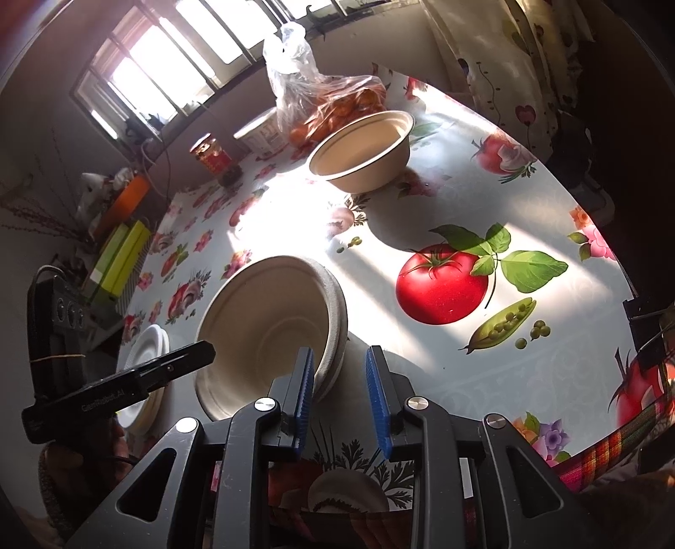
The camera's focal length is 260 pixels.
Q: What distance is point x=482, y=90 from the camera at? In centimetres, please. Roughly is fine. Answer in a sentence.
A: The distance between the camera and point x=482, y=90 comes out to 33 centimeters.
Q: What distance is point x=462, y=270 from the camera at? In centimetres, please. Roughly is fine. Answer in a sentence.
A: The distance between the camera and point x=462, y=270 comes out to 17 centimeters.
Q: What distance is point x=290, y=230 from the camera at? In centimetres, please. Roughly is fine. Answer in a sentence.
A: The distance between the camera and point x=290, y=230 comes out to 30 centimeters.
